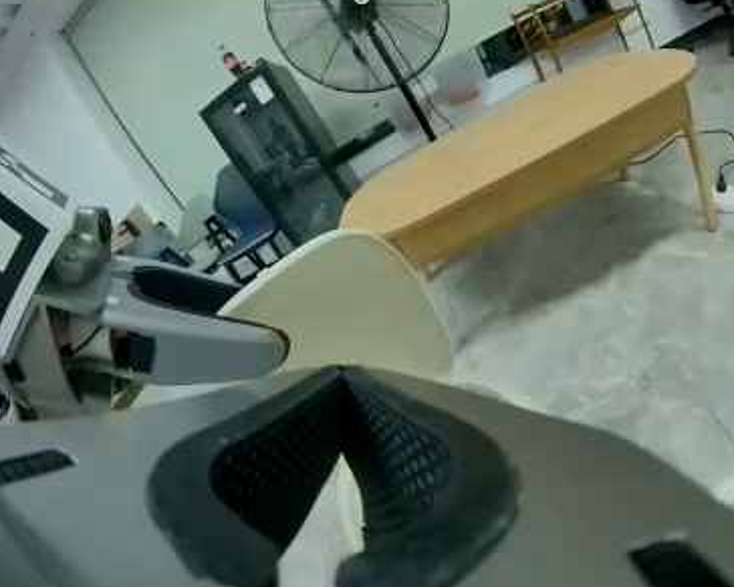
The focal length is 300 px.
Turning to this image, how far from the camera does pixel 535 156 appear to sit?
47.8cm

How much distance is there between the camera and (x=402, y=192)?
2.332ft

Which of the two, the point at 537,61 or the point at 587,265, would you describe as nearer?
the point at 587,265

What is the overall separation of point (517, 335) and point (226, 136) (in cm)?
131.8

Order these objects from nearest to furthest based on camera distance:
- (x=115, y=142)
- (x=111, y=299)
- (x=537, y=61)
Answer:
(x=111, y=299) → (x=537, y=61) → (x=115, y=142)

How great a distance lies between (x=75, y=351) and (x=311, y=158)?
122.6 cm

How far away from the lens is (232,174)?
1.577 metres

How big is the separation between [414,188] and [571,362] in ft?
1.804

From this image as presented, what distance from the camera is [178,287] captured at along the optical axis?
190 mm

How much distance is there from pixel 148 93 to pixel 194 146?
0.536 meters

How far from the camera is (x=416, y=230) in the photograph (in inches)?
23.91

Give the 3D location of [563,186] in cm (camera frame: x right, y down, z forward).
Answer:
(40.1, -19.7, 53.1)

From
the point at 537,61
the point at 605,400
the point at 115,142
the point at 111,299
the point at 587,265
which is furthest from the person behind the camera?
the point at 115,142

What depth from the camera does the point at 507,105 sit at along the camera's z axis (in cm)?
78.5

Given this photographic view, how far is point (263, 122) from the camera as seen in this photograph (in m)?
1.079

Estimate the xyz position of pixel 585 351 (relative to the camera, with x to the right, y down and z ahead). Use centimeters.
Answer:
(50.4, 15.4, 64.3)

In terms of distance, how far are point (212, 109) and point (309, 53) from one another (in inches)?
19.42

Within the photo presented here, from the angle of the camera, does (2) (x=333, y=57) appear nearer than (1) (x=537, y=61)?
Yes

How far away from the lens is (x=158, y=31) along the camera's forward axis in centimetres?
126.9

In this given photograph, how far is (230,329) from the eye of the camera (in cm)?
14.4

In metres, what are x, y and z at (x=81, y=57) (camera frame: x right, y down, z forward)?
(-2.199, -1.667, 1.286)

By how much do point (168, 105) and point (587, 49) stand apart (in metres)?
2.722

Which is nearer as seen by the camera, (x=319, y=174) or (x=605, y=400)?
(x=605, y=400)
